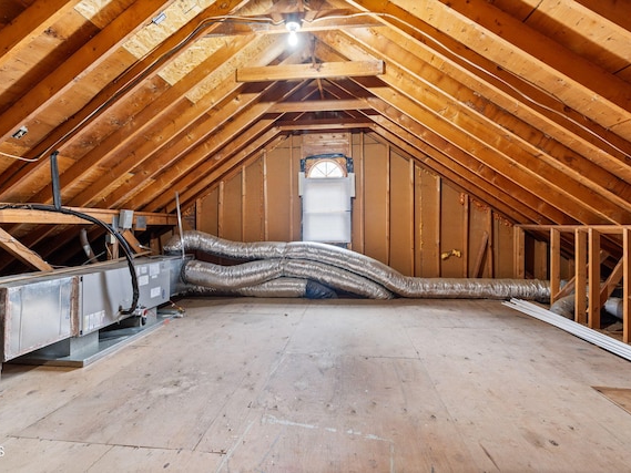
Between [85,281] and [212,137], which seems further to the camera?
[212,137]

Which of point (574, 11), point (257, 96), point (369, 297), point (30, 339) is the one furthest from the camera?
point (369, 297)

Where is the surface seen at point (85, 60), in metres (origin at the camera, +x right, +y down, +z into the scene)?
(-1.31, -1.01, 1.81)

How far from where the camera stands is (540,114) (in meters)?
1.91

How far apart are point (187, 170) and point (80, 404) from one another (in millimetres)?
2717

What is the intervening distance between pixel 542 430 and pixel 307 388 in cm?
118

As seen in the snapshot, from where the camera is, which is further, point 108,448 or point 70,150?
point 70,150

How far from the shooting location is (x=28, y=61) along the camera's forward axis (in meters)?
1.79

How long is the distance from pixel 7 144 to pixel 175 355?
1867mm

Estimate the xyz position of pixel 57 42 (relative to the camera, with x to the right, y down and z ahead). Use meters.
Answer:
(-1.45, -1.09, 1.79)

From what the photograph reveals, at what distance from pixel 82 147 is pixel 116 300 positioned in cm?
132

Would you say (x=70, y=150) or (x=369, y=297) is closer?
(x=70, y=150)

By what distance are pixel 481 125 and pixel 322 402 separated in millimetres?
2575

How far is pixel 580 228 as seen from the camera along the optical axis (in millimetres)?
3051

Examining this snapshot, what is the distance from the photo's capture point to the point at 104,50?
1.79 m

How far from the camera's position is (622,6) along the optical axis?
117 centimetres

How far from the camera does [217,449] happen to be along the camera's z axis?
52.2 inches

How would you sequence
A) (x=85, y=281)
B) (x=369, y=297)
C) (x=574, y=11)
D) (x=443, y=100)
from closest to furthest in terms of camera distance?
(x=574, y=11) < (x=85, y=281) < (x=443, y=100) < (x=369, y=297)

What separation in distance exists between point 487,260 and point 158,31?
4770 mm

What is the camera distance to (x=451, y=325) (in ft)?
9.90

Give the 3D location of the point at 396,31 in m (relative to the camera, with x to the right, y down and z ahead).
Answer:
(0.58, -1.47, 2.21)

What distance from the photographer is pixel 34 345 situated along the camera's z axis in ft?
6.30

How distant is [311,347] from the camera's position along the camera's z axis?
245cm
